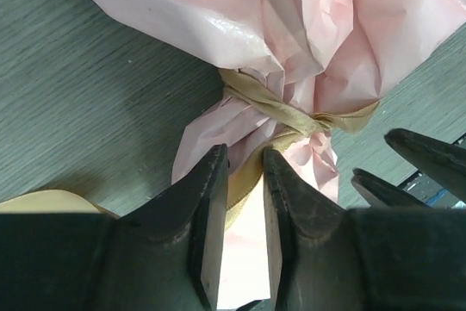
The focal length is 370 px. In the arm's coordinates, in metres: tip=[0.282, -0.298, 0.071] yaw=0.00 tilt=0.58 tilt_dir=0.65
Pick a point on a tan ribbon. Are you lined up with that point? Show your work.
Tan ribbon: at (243, 87)
Going straight down, the gripper lands at: (240, 149)
Error right in the picture: about 0.007 m
Error up in the picture: about 0.022 m
Picture right, in the arm's axes = (cos(yaw), sin(yaw)) = (cos(0.00), sin(0.00)) = (1.000, 0.000)
Picture up, in the arm's axes = (-sin(yaw), cos(yaw)) = (0.000, 1.000)
Move = error right * picture right + error up * picture up = 0.007 * (1.000, 0.000) + 0.022 * (0.000, 1.000) = (0.007, 0.022) m
Target = tip + move = (0.282, -0.298) + (0.007, 0.022) = (0.289, -0.276) m
Distance to move = sqrt(0.007^2 + 0.022^2) = 0.023 m
Lined up (within 0.02 m)? 0.023 >= 0.02, so no
